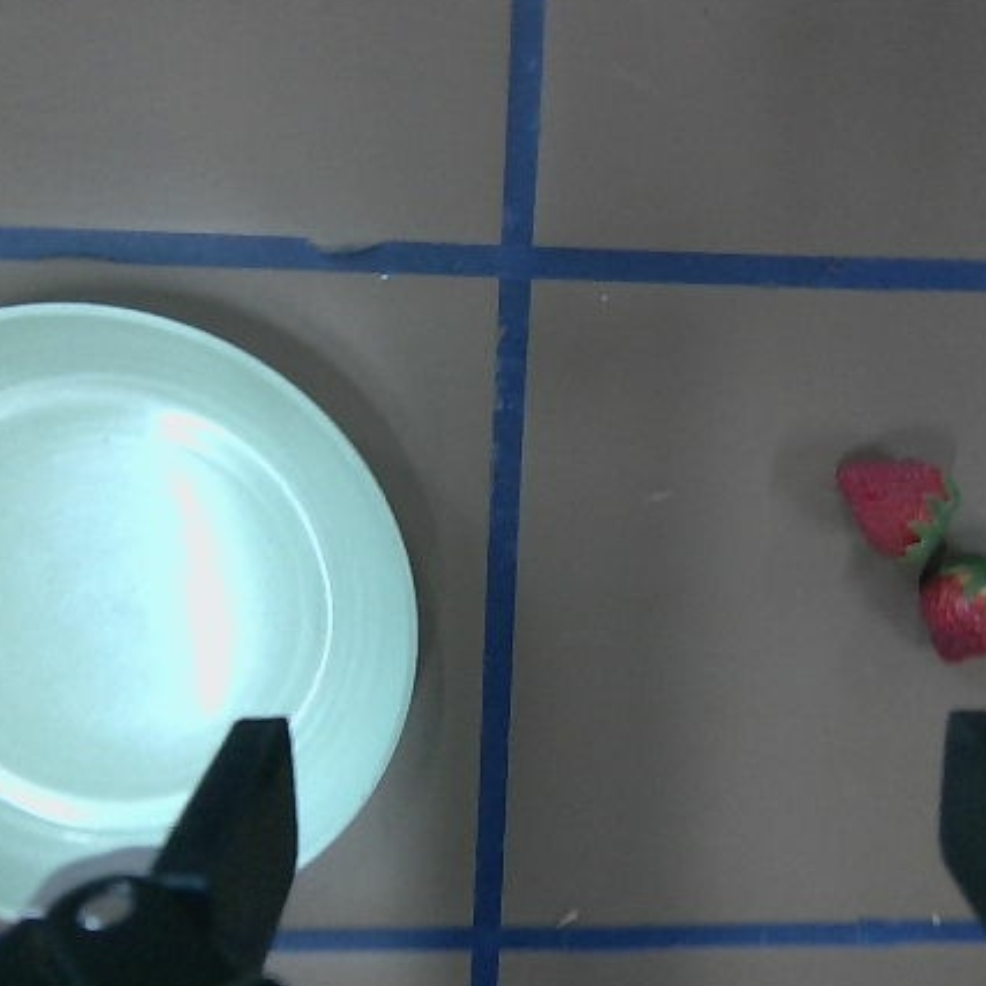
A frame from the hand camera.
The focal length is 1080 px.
How far away does the pale mint-green plate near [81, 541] sit from the point where this was shot (inches)? Number only.
Answer: 13.3
Which direction, left or right, aligns the end effector with the pale mint-green plate?
Answer: left
